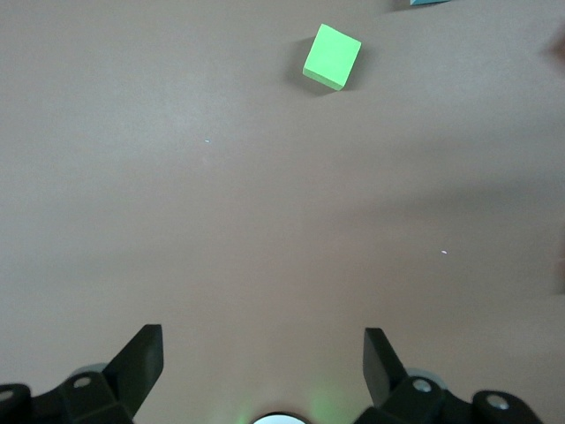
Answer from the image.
Tell me: the surface at (541, 70) or the surface at (264, 335), which is nearer the camera?
Answer:
The surface at (541, 70)
Say the depth of the surface at (546, 73).
Answer:
Roughly 504 millimetres
Can you tell how far the surface at (276, 106) is from the camera?
Answer:
Roughly 533 millimetres
What's the as-the-crow-flies distance from the surface at (541, 70) to the surface at (276, 106)?
Answer:
Roughly 397 millimetres
